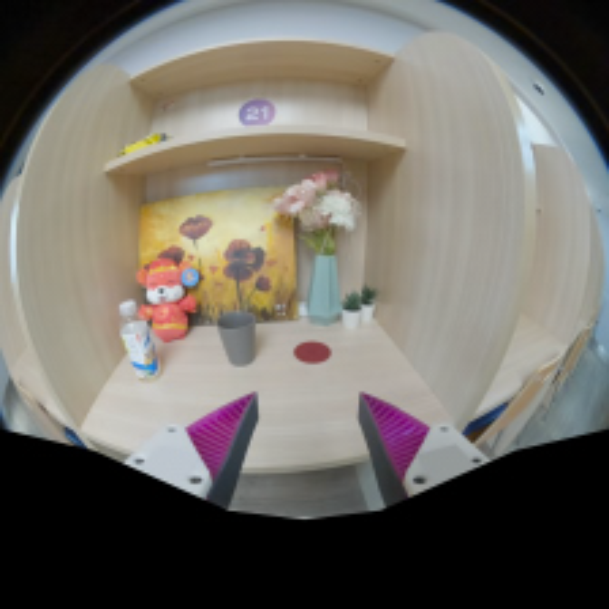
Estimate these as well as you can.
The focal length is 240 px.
Give the pixel coordinates of a red coaster.
(x=314, y=352)
Find a pale wooden desk nook and give the pixel.
(x=273, y=409)
How much is the distance from the small white bottle at (x=131, y=341) to the surface at (x=444, y=333) (cm)? Tell me briefly.
About 62.0 centimeters.
Tell me the distance between the camera and the surface at (x=488, y=175). Use cm. Answer in a sentence.
Its depth is about 22.8 centimeters.
The dark grey cup is how far from the camera (cm)? Answer in a sentence.
Its depth is about 47.6 centimeters.
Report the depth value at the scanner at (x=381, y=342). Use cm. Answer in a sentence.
I can't tell, because I don't see any scanner.
